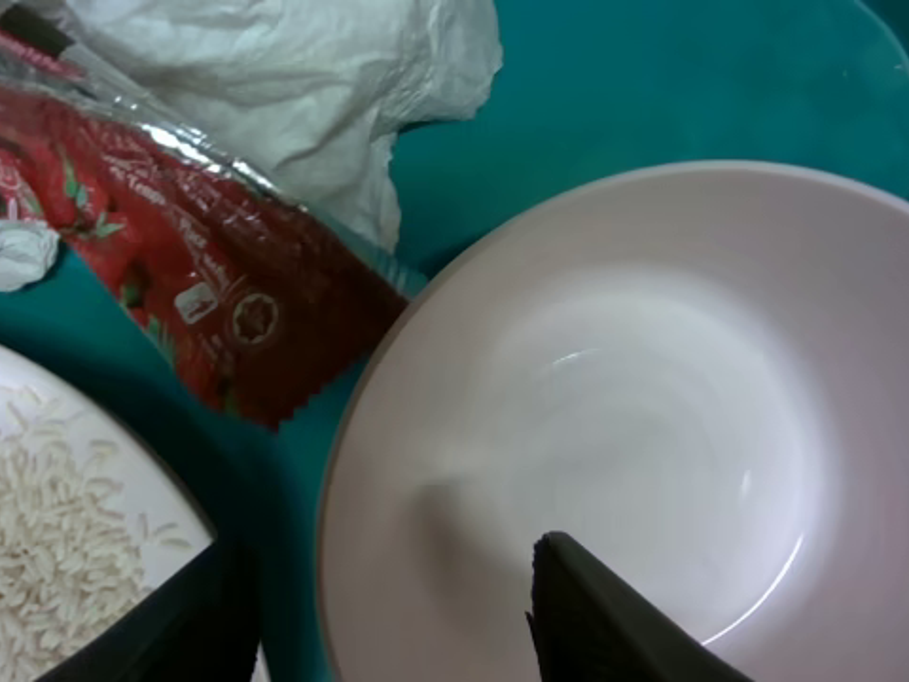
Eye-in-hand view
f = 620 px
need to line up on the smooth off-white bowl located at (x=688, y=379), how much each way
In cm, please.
Move the gripper 6.1 cm right and 1.0 cm up.
